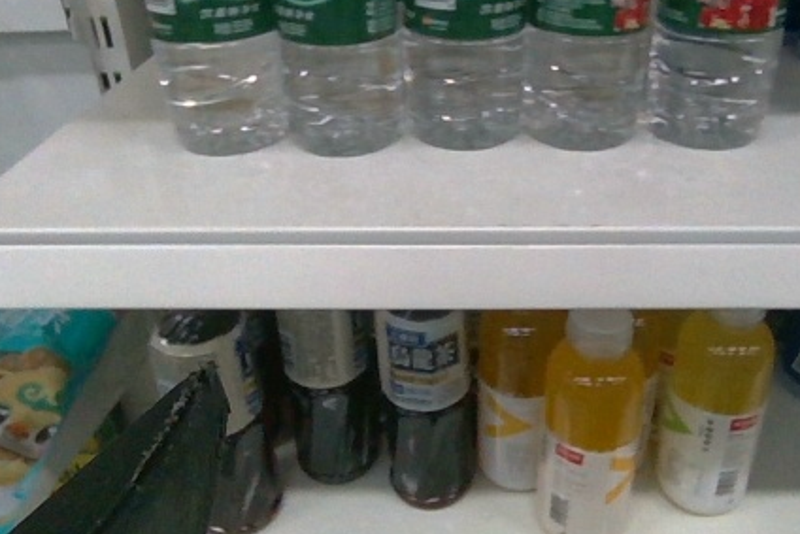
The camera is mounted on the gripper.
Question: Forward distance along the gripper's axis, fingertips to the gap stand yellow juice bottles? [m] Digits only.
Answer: 0.270

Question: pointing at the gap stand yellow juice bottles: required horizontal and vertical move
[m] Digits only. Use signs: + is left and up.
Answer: [-0.074, -0.271]

